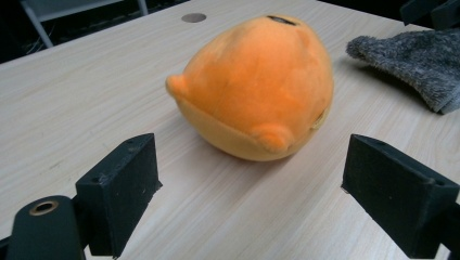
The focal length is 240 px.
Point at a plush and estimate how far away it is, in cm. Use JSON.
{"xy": [255, 87], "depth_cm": 16.2}
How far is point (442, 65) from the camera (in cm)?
28.1
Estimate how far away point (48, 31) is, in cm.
185.8
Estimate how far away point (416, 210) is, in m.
0.066
